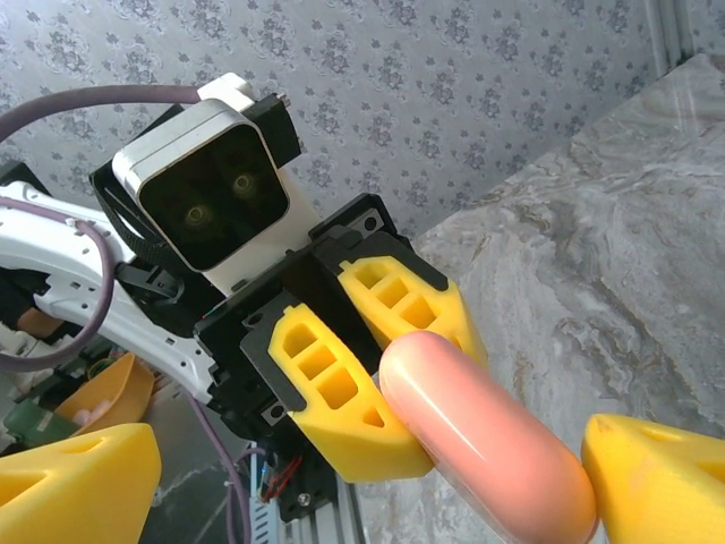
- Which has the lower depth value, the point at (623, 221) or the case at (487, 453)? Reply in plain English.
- The nearer one is the case at (487, 453).
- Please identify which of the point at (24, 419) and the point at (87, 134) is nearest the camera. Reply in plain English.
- The point at (87, 134) is nearer the lens.
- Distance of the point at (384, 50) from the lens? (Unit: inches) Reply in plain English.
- Depth: 25.1 inches.
